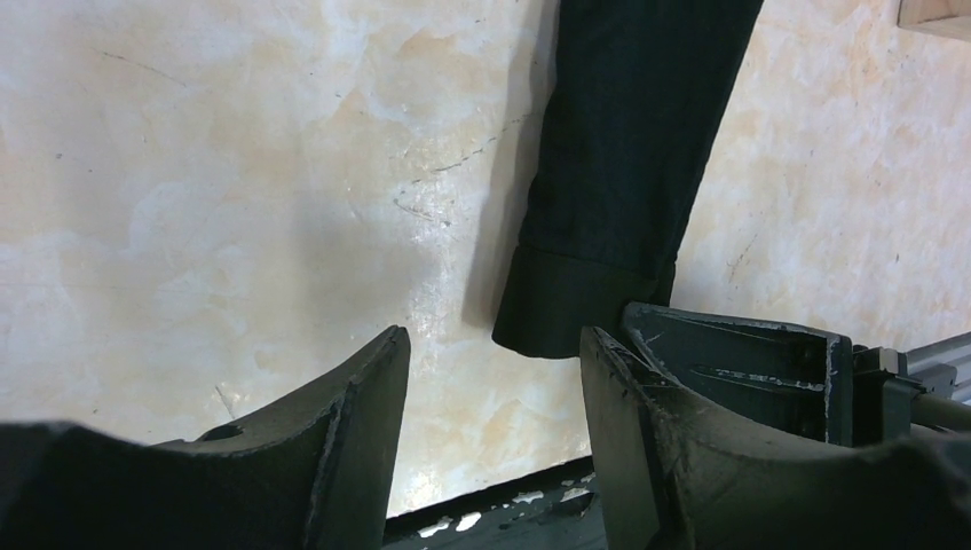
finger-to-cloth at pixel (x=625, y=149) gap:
10.2 cm
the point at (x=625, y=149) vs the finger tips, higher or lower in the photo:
higher
